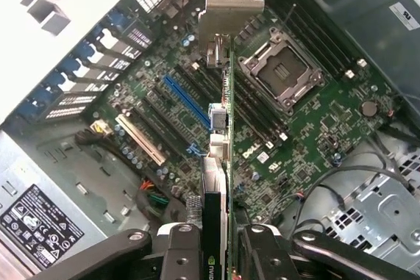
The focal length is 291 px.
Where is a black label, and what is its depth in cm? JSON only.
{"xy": [42, 220], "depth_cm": 25.6}
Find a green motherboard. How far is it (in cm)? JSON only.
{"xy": [321, 122], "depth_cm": 38.3}
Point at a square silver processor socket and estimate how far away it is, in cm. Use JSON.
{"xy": [283, 70], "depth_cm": 37.7}
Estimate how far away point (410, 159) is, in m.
0.38
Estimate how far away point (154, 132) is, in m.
0.39
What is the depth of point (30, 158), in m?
0.25
